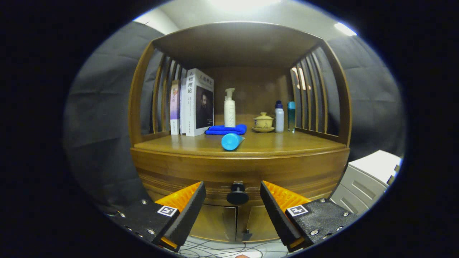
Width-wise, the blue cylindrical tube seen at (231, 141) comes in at 33 millimeters.
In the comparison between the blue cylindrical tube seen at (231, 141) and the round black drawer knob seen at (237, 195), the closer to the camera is the round black drawer knob.
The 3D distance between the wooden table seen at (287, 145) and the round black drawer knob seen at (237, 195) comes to 162 millimeters.
